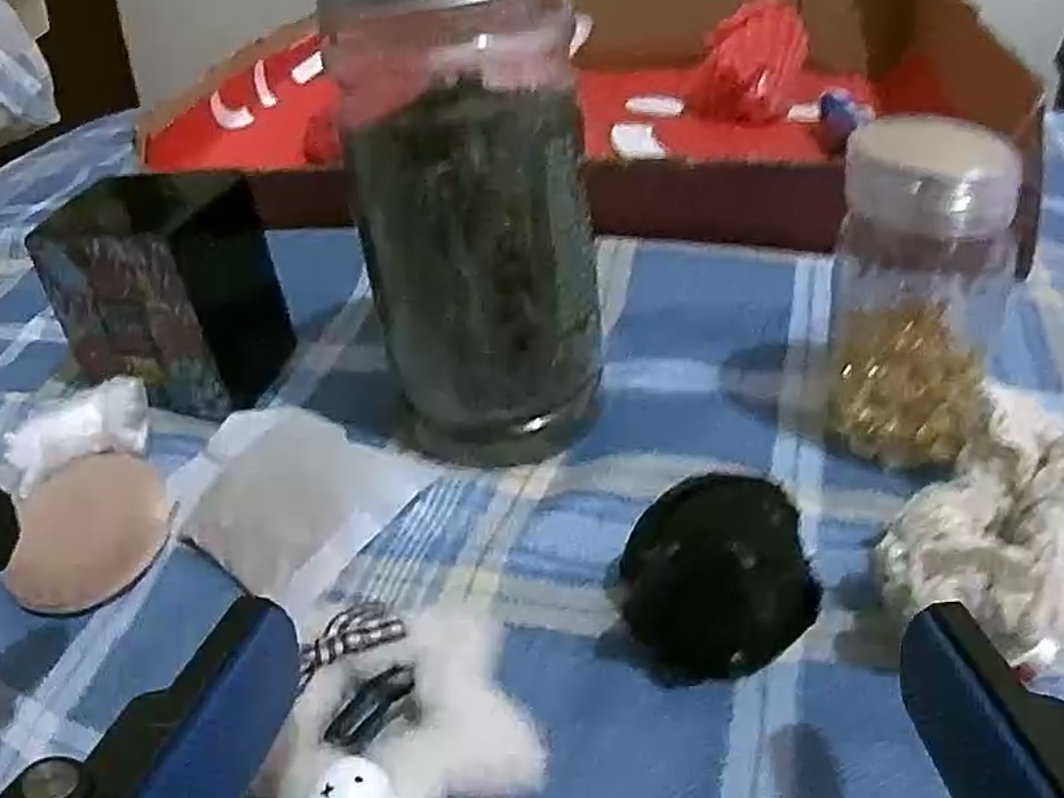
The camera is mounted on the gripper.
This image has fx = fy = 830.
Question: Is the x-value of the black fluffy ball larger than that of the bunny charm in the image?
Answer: Yes

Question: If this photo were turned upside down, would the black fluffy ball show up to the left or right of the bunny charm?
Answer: Left

